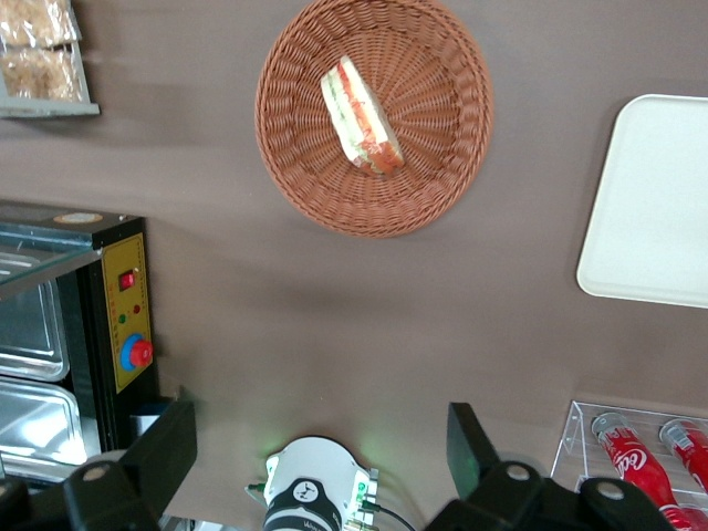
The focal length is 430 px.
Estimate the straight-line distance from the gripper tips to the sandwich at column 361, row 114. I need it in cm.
39.0
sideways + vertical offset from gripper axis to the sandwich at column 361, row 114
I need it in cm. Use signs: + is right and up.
[1.9, 17.2]
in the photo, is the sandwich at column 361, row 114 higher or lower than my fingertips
higher
